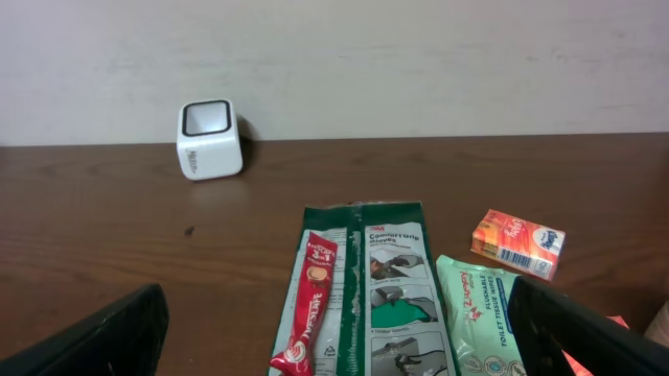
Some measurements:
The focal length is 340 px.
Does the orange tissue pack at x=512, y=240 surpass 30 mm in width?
yes

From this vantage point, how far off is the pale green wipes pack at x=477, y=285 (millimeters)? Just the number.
272

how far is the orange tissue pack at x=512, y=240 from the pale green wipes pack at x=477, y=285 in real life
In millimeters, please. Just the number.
83

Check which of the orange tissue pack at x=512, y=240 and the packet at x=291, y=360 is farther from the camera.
orange tissue pack

